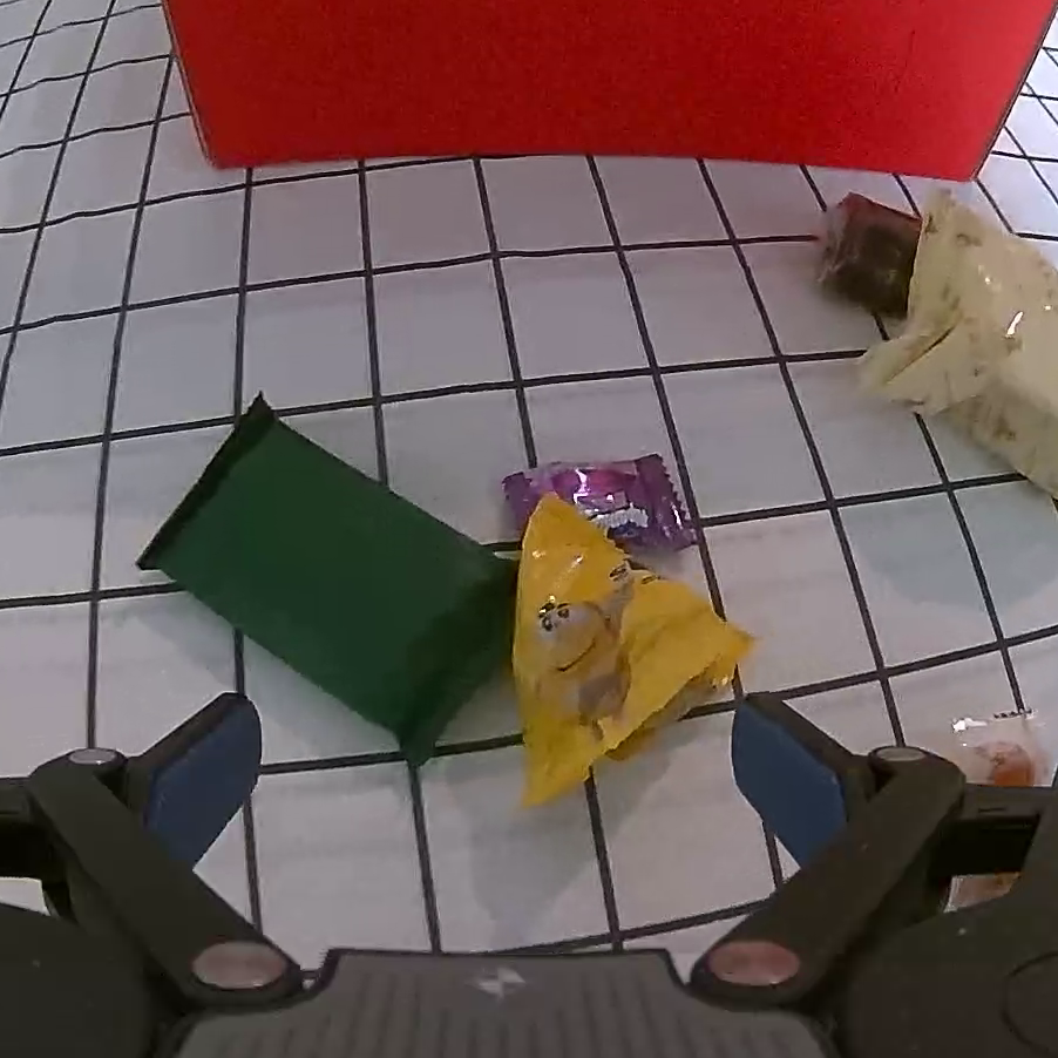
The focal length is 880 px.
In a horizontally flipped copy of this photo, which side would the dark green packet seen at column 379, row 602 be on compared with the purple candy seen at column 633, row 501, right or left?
right
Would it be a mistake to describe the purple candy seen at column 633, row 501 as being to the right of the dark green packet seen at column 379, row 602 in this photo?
no
